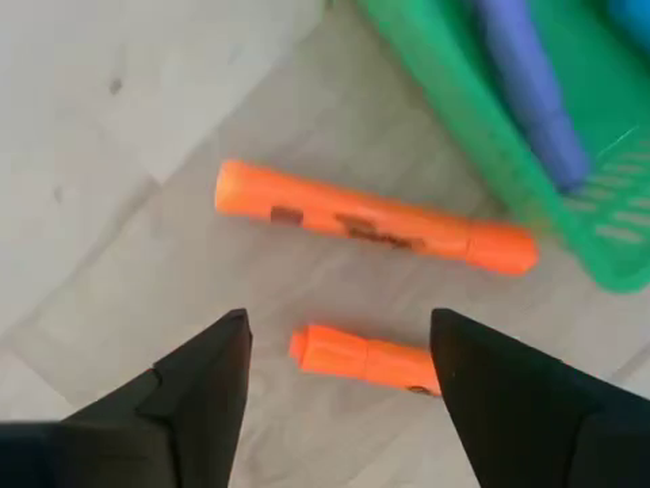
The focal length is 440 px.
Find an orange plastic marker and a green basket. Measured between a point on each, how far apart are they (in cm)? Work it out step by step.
Orange plastic marker: pixel (263, 194), depth ≈ 15.0 cm
Green basket: pixel (646, 210), depth ≈ 12.9 cm
Offset in the image plane ≈ 11.6 cm
Depth offset = 15.0 - 12.9 = 2.1 cm
Straight-line distance = √(offset in the image plane² + depth offset²) = √(11.6² + 2.1²) = 11.8 cm
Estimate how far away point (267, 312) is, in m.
0.179
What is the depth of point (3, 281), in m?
0.174
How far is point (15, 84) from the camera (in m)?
0.163
